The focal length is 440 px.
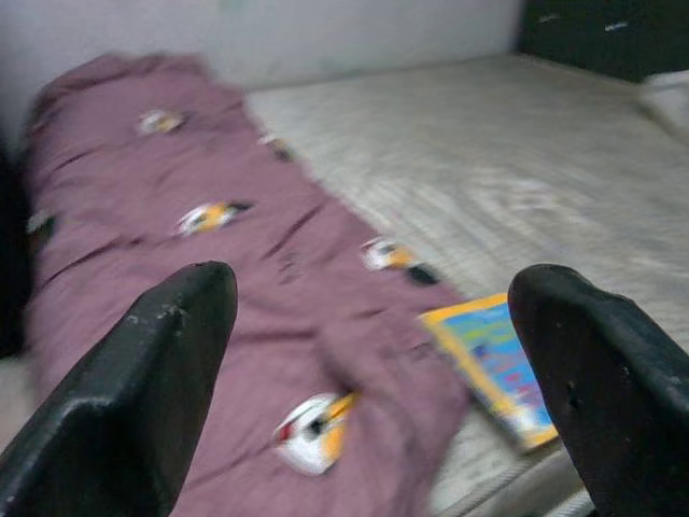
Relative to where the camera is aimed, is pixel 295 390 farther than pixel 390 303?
No

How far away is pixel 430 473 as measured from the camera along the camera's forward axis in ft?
1.184

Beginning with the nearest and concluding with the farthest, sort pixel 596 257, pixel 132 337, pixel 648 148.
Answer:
pixel 132 337
pixel 596 257
pixel 648 148

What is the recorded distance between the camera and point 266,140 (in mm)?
932

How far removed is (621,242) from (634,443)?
0.746m

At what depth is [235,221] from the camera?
70.6 centimetres

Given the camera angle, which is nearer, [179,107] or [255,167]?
[255,167]

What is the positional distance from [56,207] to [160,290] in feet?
2.720

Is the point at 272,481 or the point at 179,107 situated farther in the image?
the point at 179,107

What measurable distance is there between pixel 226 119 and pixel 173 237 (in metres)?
0.482

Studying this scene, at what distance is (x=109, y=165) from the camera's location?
33.73 inches

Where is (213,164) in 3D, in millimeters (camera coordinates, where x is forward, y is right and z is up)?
(868, -266, 183)

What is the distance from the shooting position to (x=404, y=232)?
2.354 ft

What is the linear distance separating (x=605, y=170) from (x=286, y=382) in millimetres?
805

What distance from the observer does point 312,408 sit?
41.7 cm

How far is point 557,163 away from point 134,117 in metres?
0.938

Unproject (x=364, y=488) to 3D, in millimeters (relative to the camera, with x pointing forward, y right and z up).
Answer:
(329, 12, -173)

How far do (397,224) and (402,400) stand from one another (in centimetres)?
39.5

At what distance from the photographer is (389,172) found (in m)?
0.891

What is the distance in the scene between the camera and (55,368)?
482 mm

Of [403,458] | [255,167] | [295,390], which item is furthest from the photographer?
[255,167]

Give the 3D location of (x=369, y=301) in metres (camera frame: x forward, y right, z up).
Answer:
(0.549, 0.026, -0.054)

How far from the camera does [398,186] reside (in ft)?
2.765
